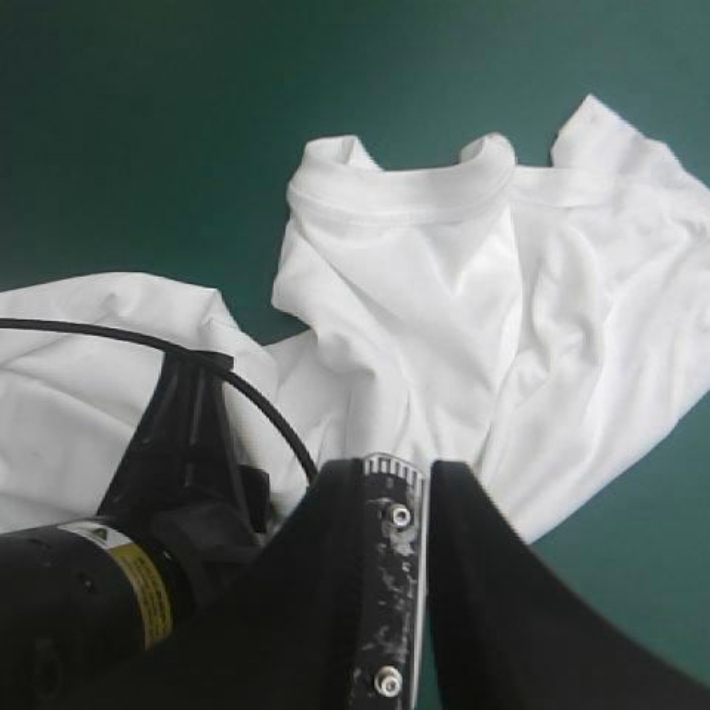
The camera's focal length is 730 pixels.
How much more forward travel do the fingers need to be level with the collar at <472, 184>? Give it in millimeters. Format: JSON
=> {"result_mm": 269}
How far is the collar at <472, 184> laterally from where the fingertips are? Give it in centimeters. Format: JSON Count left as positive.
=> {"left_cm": -4.1}
